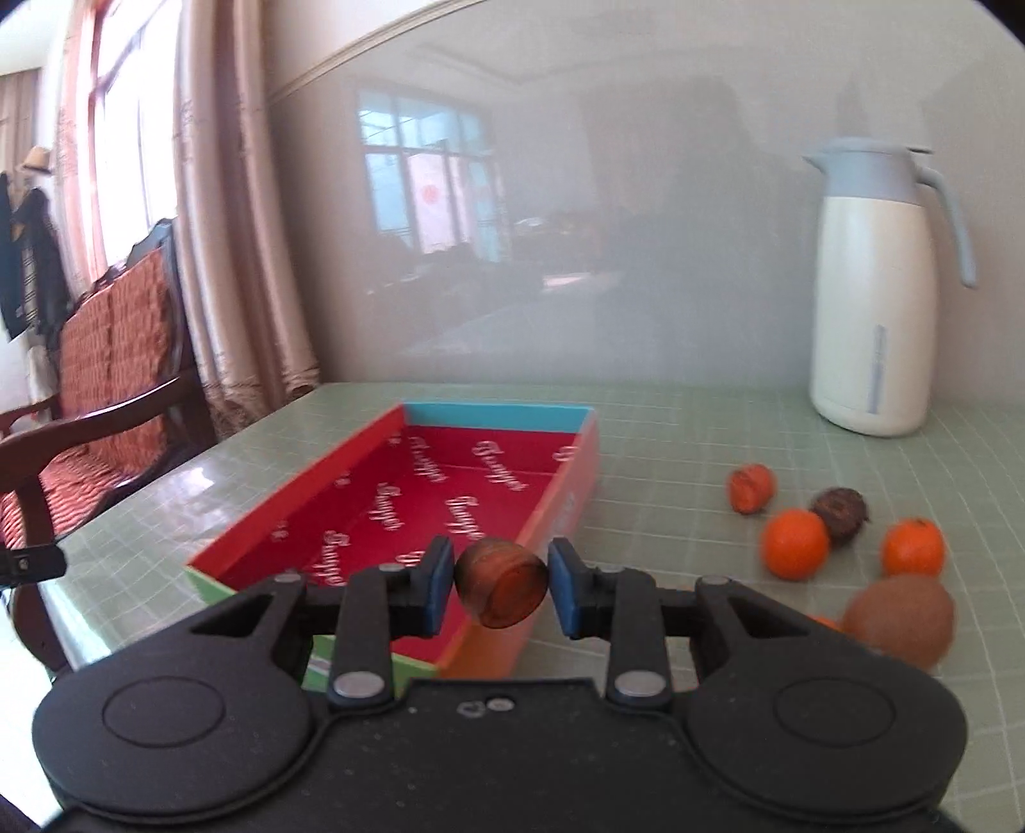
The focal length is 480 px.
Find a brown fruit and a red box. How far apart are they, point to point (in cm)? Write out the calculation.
Brown fruit: pixel (501, 582), depth: about 11.6 cm
Red box: pixel (449, 494), depth: about 35.5 cm
Difference in the image plane: about 4.1 cm
Depth difference = 35.5 - 11.6 = 23.9 cm
Distance = sqrt(difference in the image plane^2 + depth difference^2) = sqrt(4.1^2 + 23.9^2) = 24.2 cm
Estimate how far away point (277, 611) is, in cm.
7.4
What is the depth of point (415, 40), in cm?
46.9
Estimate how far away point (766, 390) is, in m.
0.455
